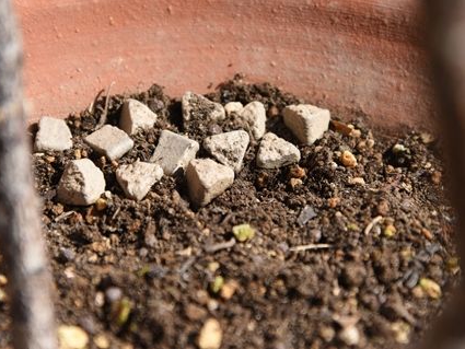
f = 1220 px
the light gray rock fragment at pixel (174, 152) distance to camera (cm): 43
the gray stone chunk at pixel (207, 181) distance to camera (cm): 41
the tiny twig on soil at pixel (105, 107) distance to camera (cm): 45
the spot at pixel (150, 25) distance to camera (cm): 46
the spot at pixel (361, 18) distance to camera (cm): 46
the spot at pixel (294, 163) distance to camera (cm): 43
